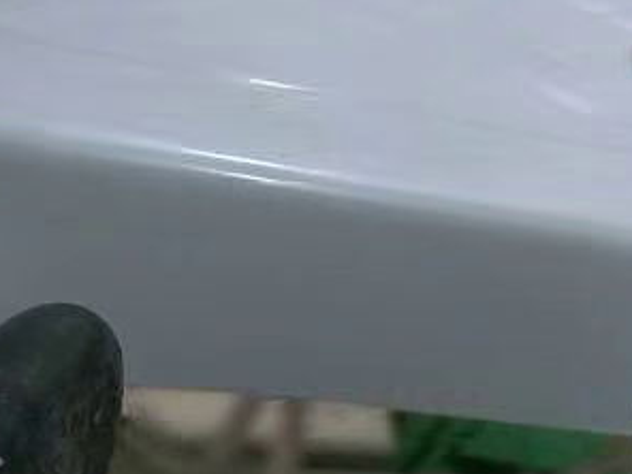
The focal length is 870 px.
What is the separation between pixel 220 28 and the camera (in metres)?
0.184

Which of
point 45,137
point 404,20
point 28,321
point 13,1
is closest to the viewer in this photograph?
point 28,321

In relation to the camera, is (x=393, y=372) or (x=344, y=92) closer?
(x=393, y=372)

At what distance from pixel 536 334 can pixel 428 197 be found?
0.103 feet

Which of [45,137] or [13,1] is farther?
[13,1]

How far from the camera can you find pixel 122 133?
129mm

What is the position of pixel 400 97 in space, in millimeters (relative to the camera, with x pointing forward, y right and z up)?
(174, 17, 28)

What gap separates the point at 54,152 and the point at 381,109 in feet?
0.213

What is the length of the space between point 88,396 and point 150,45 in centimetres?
9.3

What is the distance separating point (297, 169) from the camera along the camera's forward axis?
134 millimetres

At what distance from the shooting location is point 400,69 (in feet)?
0.621

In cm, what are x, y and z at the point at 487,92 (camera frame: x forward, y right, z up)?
(19.0, 3.8, 3.1)

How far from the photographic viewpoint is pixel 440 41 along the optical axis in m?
0.216

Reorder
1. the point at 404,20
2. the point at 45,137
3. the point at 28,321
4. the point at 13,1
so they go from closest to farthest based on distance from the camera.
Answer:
1. the point at 28,321
2. the point at 45,137
3. the point at 13,1
4. the point at 404,20

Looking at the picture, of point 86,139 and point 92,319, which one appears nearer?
point 92,319

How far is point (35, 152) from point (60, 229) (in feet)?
0.038

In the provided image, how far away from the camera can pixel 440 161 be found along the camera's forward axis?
150mm

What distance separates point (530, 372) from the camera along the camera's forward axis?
5.84 inches

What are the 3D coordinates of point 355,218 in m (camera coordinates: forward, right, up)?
(0.133, 0.006, 0.003)

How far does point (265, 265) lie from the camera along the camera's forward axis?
13.3cm

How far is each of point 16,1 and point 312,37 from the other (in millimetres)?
63

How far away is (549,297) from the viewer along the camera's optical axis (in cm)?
14.4
